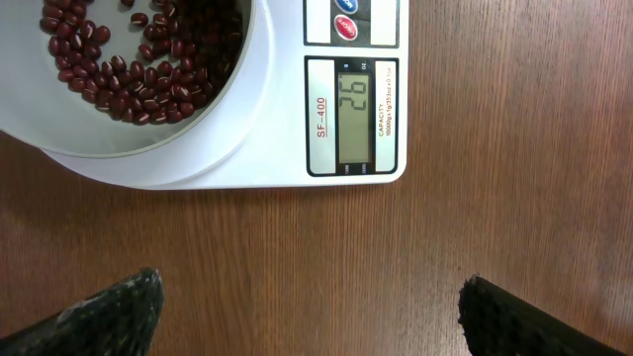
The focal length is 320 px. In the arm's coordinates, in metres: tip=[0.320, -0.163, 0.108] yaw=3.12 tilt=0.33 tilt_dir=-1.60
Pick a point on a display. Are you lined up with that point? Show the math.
Display: at (354, 144)
Where the gripper would land: (314, 207)
Gap right in the image ≈ 0.023 m
Gap up in the image ≈ 0.043 m
Image right, in the arm's axes = (cos(yaw), sin(yaw)) = (cos(3.12), sin(3.12)) = (-1.000, 0.022)
Image up, in the arm's axes = (-sin(yaw), cos(yaw)) = (-0.022, -1.000)
Move = gap right · image right + gap up · image up = 0.023 · (-1.000, 0.022) + 0.043 · (-0.022, -1.000) = (-0.024, -0.042) m
New position = tip + move = (0.320, -0.163) + (-0.024, -0.042) = (0.296, -0.205) m
Distance to move = √((-0.024)² + (-0.042)²) = 0.048 m
Lined up (within 0.02 m)? 0.048 ≥ 0.02, so no
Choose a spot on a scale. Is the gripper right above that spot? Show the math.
Scale: at (304, 127)
Where the gripper would land: (314, 207)
Gap right in the image ≈ -0.007 m
Gap up in the image ≈ 0.053 m
Image right, in the arm's axes = (cos(yaw), sin(yaw)) = (cos(3.12), sin(3.12)) = (-1.000, 0.022)
Image up, in the arm's axes = (-sin(yaw), cos(yaw)) = (-0.022, -1.000)
Move = gap right · image right + gap up · image up = -0.007 · (-1.000, 0.022) + 0.053 · (-0.022, -1.000) = (0.006, -0.053) m
New position = tip + move = (0.320, -0.163) + (0.006, -0.053) = (0.326, -0.216) m
Distance to move = √(0.006² + (-0.053)²) = 0.053 m
Lined up (within 0.02 m)? 0.053 ≥ 0.02, so no
